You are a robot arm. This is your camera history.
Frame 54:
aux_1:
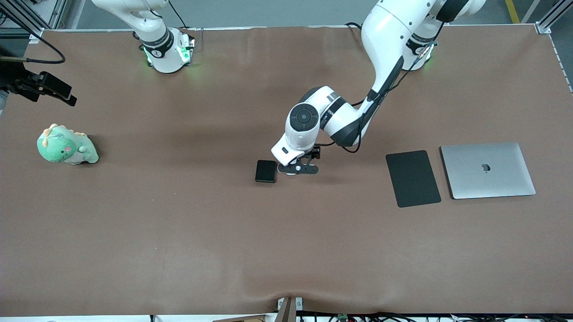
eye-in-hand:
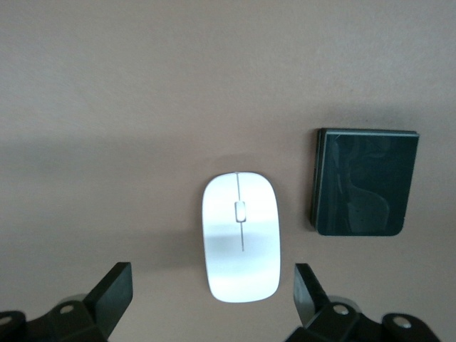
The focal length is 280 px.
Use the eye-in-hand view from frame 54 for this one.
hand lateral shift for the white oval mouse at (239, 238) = Right 17 mm
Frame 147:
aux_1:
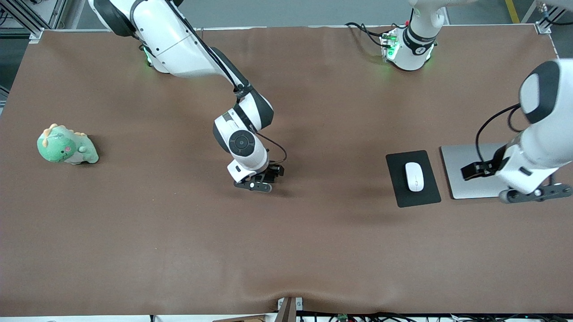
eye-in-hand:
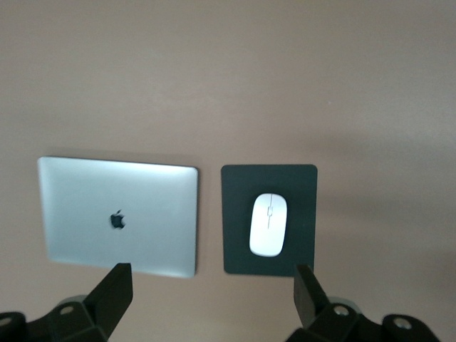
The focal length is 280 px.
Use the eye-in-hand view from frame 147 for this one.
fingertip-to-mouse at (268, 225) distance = 316 mm
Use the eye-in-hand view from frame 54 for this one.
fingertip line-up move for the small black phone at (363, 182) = Right 110 mm, up 52 mm
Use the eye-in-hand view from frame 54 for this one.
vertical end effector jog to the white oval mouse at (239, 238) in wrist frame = Up 12 mm
